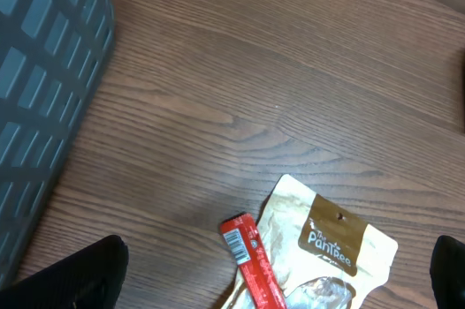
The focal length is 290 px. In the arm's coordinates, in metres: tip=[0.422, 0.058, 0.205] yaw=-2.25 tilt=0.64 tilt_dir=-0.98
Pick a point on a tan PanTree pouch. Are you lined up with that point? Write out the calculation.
Tan PanTree pouch: pixel (331, 252)
Where the gripper would land if lowered vertically: (229, 213)
Error right in the image ≈ 0.101 m
Error up in the image ≈ -0.037 m
Image right, in the arm's axes = (cos(yaw), sin(yaw)) = (cos(-2.25), sin(-2.25)) = (-0.628, -0.778)
Image up, in the arm's axes = (-sin(yaw), cos(yaw)) = (0.778, -0.628)
Move = error right × image right + error up × image up = 0.101 × (-0.628, -0.778) + (-0.037) × (0.778, -0.628) = (-0.092, -0.055) m
New position = tip + move = (0.422, 0.058) + (-0.092, -0.055) = (0.330, 0.003) m
Distance to move = √((-0.092)² + (-0.055)²) = 0.107 m
Lined up (within 0.02 m)? 0.107 ≥ 0.02, so no
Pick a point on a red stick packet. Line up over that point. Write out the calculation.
Red stick packet: pixel (239, 229)
Where the gripper would land if lowered vertically: (229, 213)
Error right in the image ≈ 0.009 m
Error up in the image ≈ -0.014 m
Image right, in the arm's axes = (cos(yaw), sin(yaw)) = (cos(-2.25), sin(-2.25)) = (-0.628, -0.778)
Image up, in the arm's axes = (-sin(yaw), cos(yaw)) = (0.778, -0.628)
Move = error right × image right + error up × image up = 0.009 × (-0.628, -0.778) + (-0.014) × (0.778, -0.628) = (-0.017, 0.002) m
New position = tip + move = (0.422, 0.058) + (-0.017, 0.002) = (0.405, 0.060) m
Distance to move = √((-0.017)² + 0.002²) = 0.017 m
Lined up to begin with (within 0.02 m)? 0.017 < 0.02, so yes
